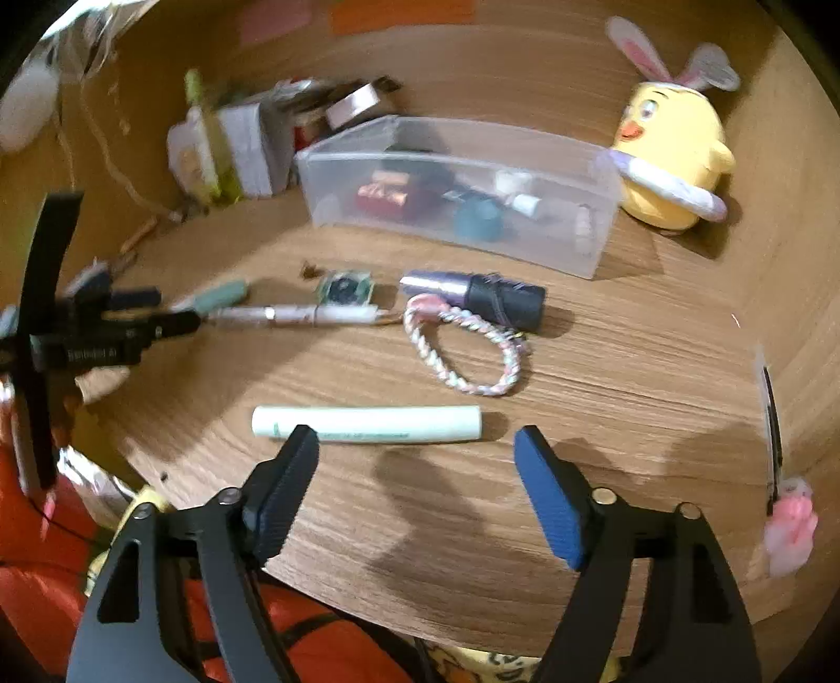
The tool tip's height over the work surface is 1.7 cm.
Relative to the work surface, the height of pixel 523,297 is 2.5 cm.
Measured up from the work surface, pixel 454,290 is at 1.9 cm.
